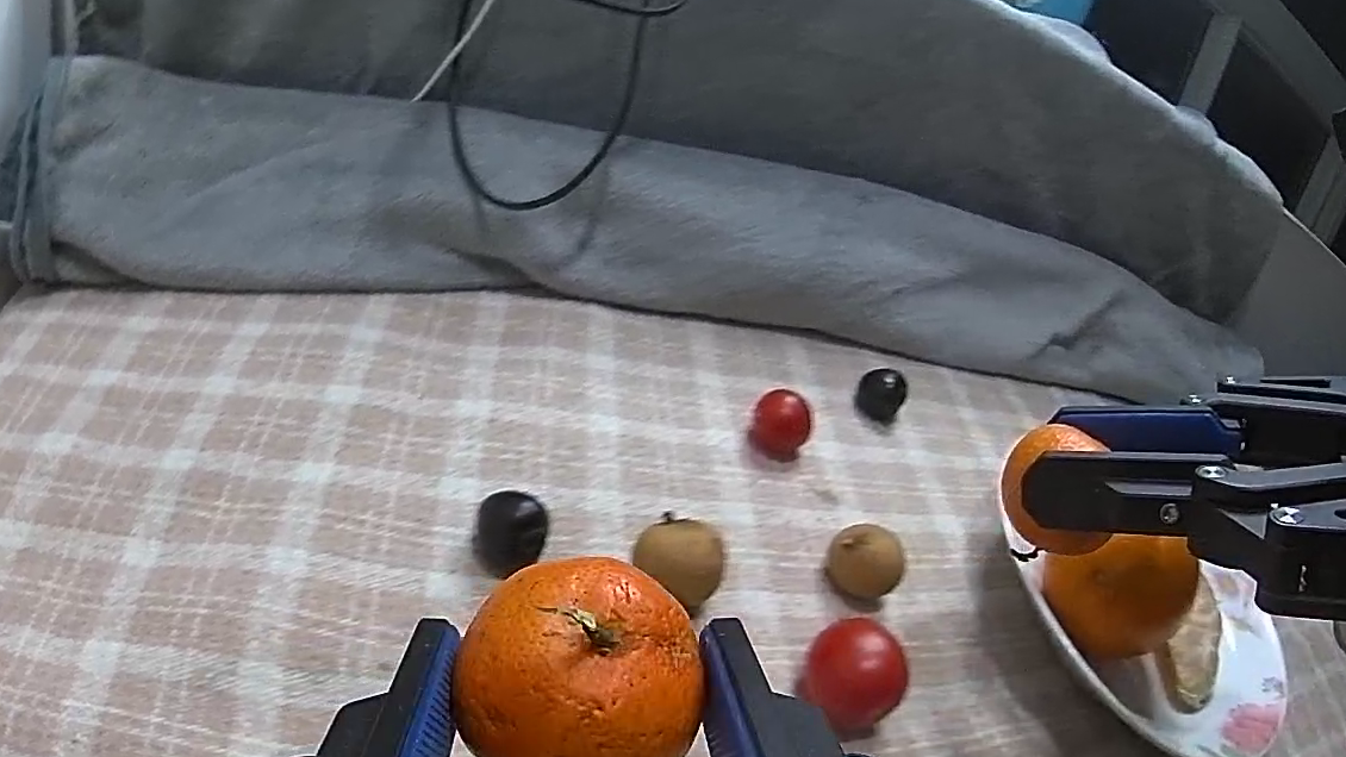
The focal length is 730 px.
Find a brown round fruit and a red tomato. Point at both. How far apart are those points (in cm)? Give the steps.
Brown round fruit: pixel (684, 552), depth: about 20.8 cm
Red tomato: pixel (855, 659), depth: about 18.8 cm
Offset in the image plane: about 5.6 cm
Depth offset = 20.8 - 18.8 = 2.0 cm
Distance = sqrt(offset in the image plane^2 + depth offset^2) = sqrt(5.6^2 + 2.0^2) = 5.9 cm
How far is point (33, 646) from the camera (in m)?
0.157
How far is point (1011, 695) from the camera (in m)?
0.213
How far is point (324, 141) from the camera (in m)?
0.294
